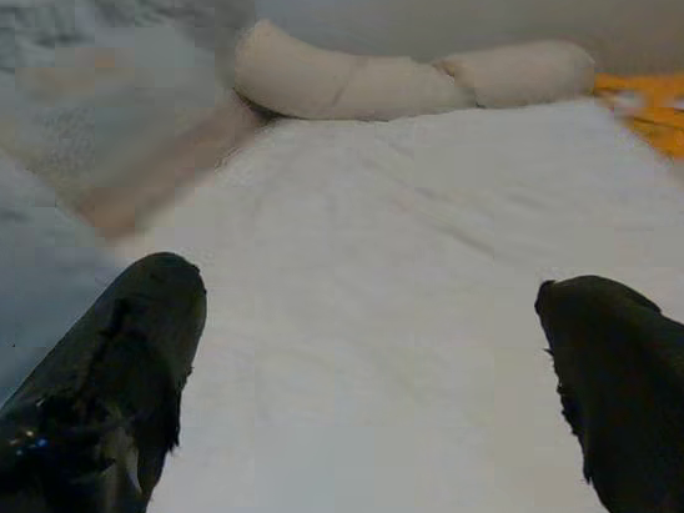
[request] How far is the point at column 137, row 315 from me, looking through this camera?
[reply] 7.6 cm
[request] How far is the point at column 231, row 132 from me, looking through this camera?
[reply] 98.8 cm
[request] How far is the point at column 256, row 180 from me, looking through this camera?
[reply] 80.8 cm
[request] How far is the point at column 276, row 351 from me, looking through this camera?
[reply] 43.9 cm
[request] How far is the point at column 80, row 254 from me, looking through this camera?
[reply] 46.7 cm
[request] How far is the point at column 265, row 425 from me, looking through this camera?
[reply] 36.8 cm
